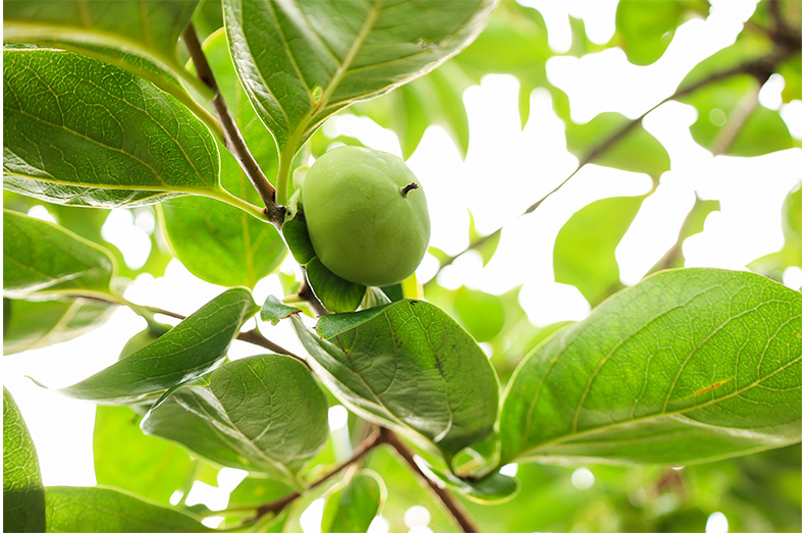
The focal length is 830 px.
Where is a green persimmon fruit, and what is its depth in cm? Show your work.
Location: (366, 215)
Endpoints: (330, 150), (401, 280)
Size in the image = √((401 - 330)² + (280 - 150)²) = 148 px
Real size ≈ 4.4 cm
Depth = focal length × real size / size in the image = 830 × 4.4 / 148 = 24.7 cm
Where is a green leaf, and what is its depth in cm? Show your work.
Location: (219, 222)
Endpoints: (221, 31), (225, 285)
Size in the image = √((225 - 221)² + (285 - 31)²) = 254 px
Real size ≈ 9.7 cm
Depth = focal length × real size / size in the image = 830 × 9.7 / 254 = 31.7 cm
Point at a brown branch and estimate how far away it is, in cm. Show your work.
Location: (605, 145)
Endpoints: (428, 282), (789, 47)
Size in the image = √((789 - 428)² + (282 - 47)²) = 431 px
Real size ≈ 28.3 cm
Depth = focal length × real size / size in the image = 830 × 28.3 / 431 = 54.5 cm
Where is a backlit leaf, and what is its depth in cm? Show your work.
Location: (97, 134)
Endpoints: (3, 99), (217, 174)
Size in the image = √((217 - 3)² + (174 - 99)²) = 227 px
Real size ≈ 6.7 cm
Depth = focal length × real size / size in the image = 830 × 6.7 / 227 = 24.5 cm
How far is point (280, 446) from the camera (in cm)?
31.2
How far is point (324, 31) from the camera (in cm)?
22.4
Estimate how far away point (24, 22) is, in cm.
20.7
